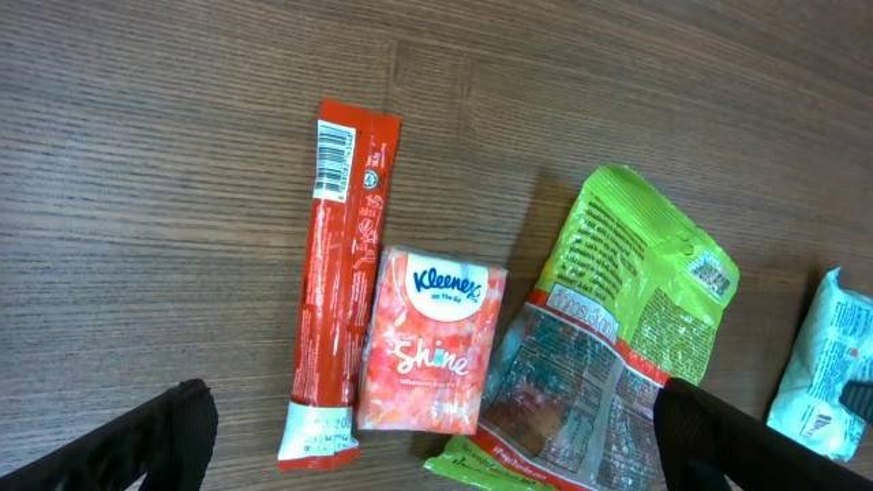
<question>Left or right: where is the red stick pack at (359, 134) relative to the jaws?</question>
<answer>Should be left.</answer>
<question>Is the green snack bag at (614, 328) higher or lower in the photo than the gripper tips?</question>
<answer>In the photo, the green snack bag at (614, 328) appears higher than the gripper tips.</answer>
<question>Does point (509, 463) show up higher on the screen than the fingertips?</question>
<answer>No.</answer>
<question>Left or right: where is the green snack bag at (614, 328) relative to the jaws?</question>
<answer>Should be right.</answer>
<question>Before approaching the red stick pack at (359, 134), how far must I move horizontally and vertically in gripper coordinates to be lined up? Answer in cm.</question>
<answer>To line the gripper up with the red stick pack at (359, 134) in its own frame, it should move 3.3 centimeters left and 3.2 centimeters up.</answer>
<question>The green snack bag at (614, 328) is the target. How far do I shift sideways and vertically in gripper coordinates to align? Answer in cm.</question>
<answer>The gripper should go 8.9 centimeters right and 6.2 centimeters down.</answer>
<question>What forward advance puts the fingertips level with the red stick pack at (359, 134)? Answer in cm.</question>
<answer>11.9 centimeters ahead.</answer>
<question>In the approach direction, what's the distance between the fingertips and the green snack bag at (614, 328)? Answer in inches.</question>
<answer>4.4 inches ahead.</answer>
